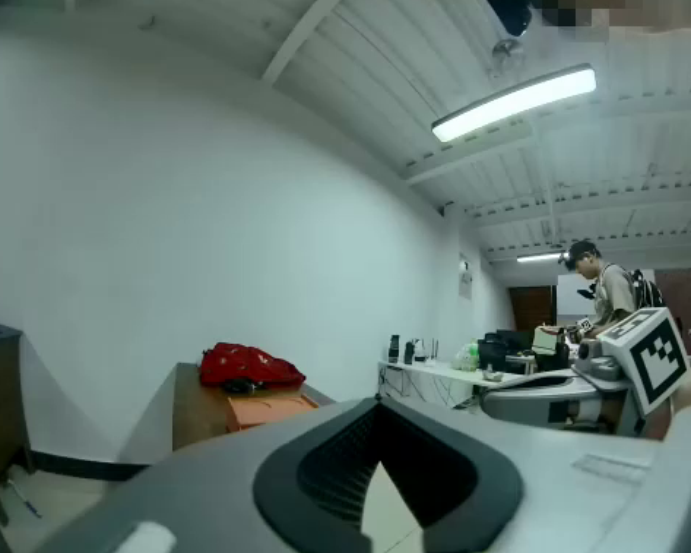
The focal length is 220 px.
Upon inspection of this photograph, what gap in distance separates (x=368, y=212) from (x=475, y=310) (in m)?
2.297

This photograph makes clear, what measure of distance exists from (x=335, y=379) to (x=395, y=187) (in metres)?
2.002

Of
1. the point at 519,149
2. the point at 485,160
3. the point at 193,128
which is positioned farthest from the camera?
the point at 485,160

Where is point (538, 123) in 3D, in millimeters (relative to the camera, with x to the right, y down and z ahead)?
(1566, -1344, 1262)

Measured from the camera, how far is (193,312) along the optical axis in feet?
3.544

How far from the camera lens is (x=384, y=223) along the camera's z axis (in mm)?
2124

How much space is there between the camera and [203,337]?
3.590ft

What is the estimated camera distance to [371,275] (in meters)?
1.934

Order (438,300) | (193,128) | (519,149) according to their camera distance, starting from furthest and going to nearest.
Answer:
1. (438,300)
2. (519,149)
3. (193,128)

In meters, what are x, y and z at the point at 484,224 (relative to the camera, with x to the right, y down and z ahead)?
(2.170, -0.862, 3.071)

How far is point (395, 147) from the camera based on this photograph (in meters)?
2.167

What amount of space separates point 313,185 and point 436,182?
5.744ft

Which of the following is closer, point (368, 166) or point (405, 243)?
point (368, 166)

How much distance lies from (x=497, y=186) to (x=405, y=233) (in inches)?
57.46

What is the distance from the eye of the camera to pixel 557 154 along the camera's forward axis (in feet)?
5.084

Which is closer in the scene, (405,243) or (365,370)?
(365,370)

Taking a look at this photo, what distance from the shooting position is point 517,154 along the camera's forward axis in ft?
5.832

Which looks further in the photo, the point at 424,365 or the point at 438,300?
the point at 438,300

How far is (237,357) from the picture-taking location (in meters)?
0.944

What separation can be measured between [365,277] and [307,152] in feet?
3.660

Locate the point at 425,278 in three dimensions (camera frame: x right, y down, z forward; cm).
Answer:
(94.9, 1.8, 250.1)

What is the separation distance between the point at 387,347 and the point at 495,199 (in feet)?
8.391

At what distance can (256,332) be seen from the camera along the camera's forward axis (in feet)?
4.205
